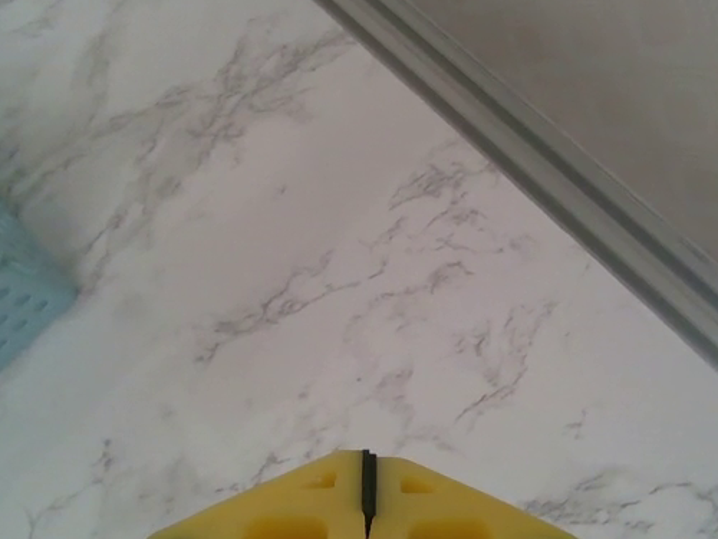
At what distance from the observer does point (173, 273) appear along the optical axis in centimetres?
33.4

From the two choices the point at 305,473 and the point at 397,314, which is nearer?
the point at 305,473

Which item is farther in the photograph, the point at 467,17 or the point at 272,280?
the point at 467,17

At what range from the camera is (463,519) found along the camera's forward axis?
70 mm

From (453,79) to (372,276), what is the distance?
139 millimetres

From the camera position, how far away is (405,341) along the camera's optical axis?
306mm

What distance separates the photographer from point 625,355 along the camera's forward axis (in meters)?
0.29

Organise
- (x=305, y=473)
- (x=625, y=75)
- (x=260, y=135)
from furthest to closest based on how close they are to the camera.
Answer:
(x=260, y=135)
(x=625, y=75)
(x=305, y=473)

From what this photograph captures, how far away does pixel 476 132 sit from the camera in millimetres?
342

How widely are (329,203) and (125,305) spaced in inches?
5.24

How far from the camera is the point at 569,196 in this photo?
32.7cm

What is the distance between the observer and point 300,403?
30.2 centimetres

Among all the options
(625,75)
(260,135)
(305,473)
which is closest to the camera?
(305,473)

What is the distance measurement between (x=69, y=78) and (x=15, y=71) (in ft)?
0.14

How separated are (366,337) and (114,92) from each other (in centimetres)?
23.9

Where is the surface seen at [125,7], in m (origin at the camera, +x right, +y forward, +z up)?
(-0.165, 0.400, 0.185)

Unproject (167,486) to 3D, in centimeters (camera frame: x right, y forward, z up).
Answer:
(-10.0, 29.7, -11.4)

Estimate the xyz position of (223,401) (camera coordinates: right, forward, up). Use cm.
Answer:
(-7.3, 30.7, -7.1)

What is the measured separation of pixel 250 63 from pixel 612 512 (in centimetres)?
33.4

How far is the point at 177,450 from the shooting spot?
30.2 centimetres

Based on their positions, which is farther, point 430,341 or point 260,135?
point 260,135

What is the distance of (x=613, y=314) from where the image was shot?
0.30m

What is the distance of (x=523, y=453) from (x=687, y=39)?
8.18 inches
